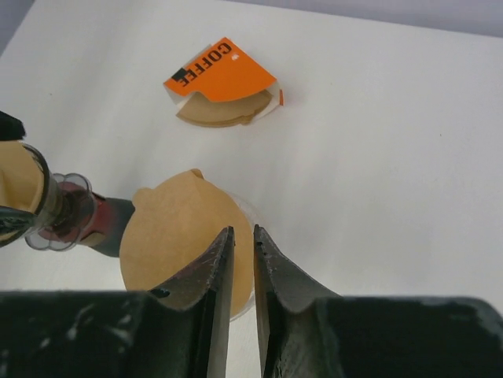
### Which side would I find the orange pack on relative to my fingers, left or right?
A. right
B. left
B

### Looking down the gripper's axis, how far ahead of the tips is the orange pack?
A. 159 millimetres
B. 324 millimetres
B

